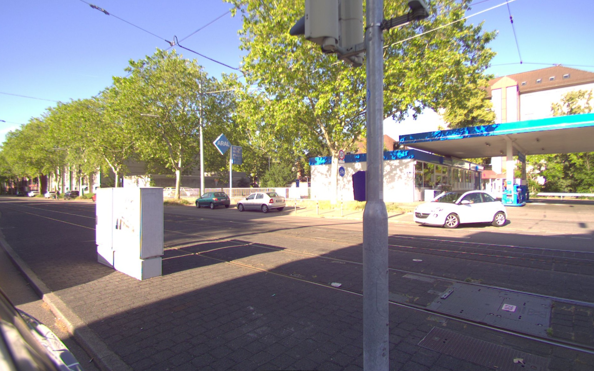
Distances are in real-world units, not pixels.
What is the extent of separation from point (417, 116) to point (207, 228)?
16.0 metres

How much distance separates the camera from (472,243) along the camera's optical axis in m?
7.59

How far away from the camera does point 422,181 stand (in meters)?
25.1

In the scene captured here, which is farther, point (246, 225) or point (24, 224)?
point (24, 224)

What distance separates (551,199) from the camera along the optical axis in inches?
1450

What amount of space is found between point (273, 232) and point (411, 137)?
54.6ft

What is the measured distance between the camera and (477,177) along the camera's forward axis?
41823mm

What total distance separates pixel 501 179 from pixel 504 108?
452 inches

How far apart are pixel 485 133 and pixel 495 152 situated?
11615 millimetres

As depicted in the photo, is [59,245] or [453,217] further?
[453,217]

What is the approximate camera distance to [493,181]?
159 ft

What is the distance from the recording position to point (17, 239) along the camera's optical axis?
9139 mm

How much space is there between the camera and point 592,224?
1189cm

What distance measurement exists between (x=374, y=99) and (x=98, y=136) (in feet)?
145

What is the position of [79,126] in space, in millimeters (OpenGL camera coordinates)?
(-29747, 7914, -43149)

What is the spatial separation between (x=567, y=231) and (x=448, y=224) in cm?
389

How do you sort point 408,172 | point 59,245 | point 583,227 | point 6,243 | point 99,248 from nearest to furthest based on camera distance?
point 99,248 < point 59,245 < point 6,243 < point 583,227 < point 408,172

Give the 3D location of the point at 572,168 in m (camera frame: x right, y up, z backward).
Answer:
(37.91, 2.03, -41.74)

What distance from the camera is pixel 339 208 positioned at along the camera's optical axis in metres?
20.7

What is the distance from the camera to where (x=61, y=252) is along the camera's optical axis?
6991 millimetres

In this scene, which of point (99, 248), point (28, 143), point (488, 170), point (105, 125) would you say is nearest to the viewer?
point (99, 248)

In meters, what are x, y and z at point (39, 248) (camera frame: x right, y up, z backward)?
(-6.22, -1.53, -7.58)
